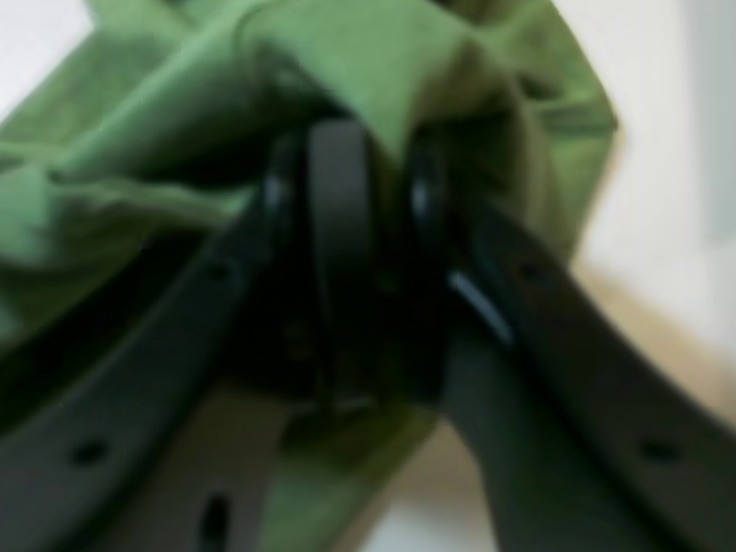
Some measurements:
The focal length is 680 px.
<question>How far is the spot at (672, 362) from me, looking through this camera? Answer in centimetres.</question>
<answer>23.5</answer>
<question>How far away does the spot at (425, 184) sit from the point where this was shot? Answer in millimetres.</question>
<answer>97</answer>
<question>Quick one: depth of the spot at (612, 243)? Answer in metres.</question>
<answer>0.245</answer>
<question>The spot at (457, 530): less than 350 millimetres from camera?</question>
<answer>yes</answer>
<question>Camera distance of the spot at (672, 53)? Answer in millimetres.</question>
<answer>264</answer>
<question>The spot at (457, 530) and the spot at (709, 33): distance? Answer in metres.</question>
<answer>0.216</answer>
